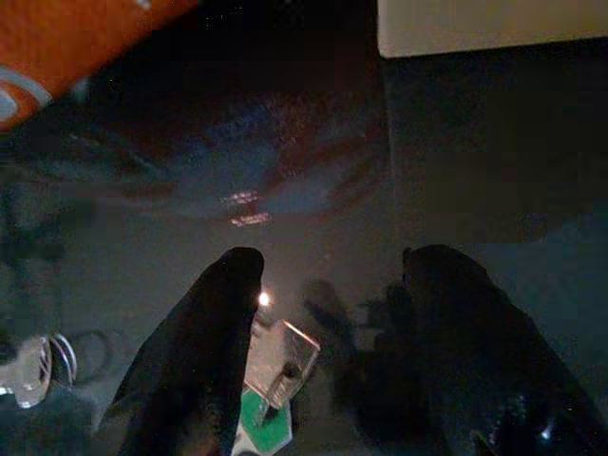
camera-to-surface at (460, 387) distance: 6.7 centimetres
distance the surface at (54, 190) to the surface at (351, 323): 14.2 centimetres
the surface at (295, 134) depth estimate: 15.1 centimetres
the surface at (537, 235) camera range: 11.8 centimetres
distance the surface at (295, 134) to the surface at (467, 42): 6.7 centimetres
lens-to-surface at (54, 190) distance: 17.2 centimetres
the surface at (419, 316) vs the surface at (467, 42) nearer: the surface at (419, 316)
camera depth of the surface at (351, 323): 12.7 centimetres
